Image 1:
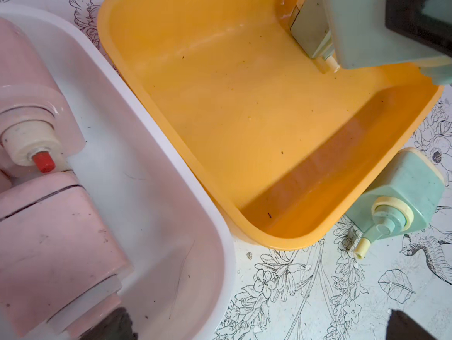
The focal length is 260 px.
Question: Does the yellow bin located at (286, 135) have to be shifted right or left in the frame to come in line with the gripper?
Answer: left

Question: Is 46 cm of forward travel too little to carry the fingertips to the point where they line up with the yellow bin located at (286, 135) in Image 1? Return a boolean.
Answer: false

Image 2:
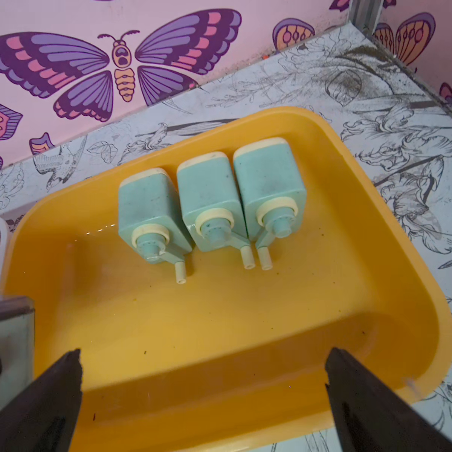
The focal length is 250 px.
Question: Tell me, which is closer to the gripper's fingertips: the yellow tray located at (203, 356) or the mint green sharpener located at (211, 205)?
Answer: the mint green sharpener

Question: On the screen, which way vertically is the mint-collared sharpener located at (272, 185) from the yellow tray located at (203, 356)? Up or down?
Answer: up

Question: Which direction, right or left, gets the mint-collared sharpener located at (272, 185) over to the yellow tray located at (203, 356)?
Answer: left

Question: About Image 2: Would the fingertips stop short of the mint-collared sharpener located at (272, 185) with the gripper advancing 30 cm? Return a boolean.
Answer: false

